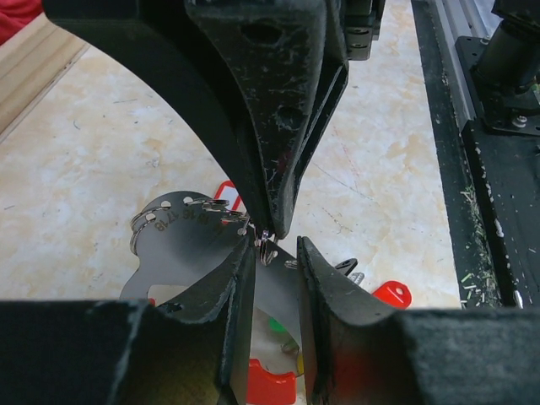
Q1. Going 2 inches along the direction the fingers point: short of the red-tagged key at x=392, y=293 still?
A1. no

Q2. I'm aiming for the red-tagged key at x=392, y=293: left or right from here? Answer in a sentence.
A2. Horizontally, the red-tagged key at x=392, y=293 is offset from the gripper to the right.

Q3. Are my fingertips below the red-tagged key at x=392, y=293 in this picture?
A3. No.

